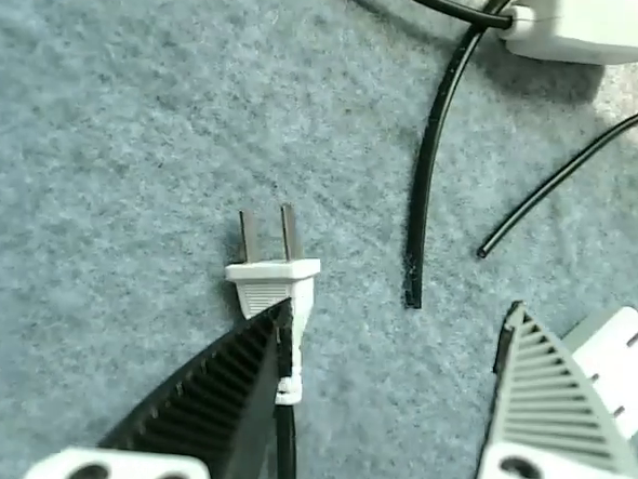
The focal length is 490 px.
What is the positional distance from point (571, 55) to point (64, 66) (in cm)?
15.5

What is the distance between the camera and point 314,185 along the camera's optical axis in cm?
14.8

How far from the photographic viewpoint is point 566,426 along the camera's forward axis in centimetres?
8.4

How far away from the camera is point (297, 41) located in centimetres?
14.9

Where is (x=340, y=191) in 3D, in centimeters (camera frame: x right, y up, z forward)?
(0.6, 1.5, 15.0)

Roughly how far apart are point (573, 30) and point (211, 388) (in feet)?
0.48

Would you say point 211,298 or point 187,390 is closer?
point 187,390

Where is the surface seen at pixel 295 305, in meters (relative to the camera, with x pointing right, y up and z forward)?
(-0.006, -0.018, 0.129)

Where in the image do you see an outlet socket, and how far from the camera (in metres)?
[627,353], 0.160 metres

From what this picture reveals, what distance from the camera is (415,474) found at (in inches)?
6.00

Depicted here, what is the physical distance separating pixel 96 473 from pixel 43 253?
0.229 feet

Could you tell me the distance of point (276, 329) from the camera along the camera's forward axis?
115 mm

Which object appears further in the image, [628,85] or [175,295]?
[628,85]

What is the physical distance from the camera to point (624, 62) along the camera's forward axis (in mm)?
170

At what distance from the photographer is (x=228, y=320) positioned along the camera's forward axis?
13.7 centimetres

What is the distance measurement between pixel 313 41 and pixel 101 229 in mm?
83

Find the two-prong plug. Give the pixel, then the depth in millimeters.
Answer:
(274, 268), 128 millimeters

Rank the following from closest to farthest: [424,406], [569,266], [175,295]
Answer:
1. [175,295]
2. [424,406]
3. [569,266]

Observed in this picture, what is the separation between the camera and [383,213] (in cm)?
15.4
